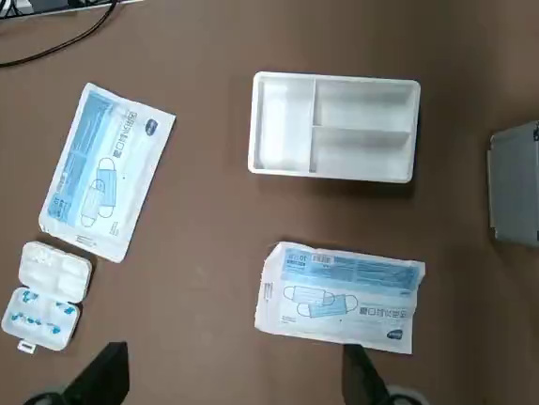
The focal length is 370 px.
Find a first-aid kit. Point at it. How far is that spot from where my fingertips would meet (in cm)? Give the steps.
Where the fingertips would meet: at (237, 349), depth ~ 15.6 cm
First-aid kit: at (41, 315), depth ~ 57.7 cm
Forward = object depth - fingertip depth = 57.7 - 15.6 = 42.1 cm
Right of the fingertips ~ -33.5 cm
Down from the fingertips ~ 8.4 cm
Distance = sqrt(forward**2 + right**2 + down**2) = sqrt(42.1**2 + (-33.5)**2 + 8.4**2) = 54.5 cm
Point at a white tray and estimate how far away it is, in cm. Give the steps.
Location: (318, 126)
Edges: (251, 121), (415, 132)
Size in pixels = sqrt((415 - 251)**2 + (132 - 121)**2) = 164 px
Physical size ~ 23.4 cm
Distance = focal length * physical size / size in pixels = 370 * 23.4 / 164 = 52.8 cm
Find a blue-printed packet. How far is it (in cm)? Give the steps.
Location: (118, 135)
Edges: (77, 245), (130, 101)
Size in pixels = sqrt((130 - 77)**2 + (245 - 101)**2) = 153 px
Physical size ~ 23.9 cm
Distance = focal length * physical size / size in pixels = 370 * 23.9 / 153 = 57.8 cm
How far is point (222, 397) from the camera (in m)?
0.584
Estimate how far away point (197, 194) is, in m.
0.564
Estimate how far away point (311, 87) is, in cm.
53.7
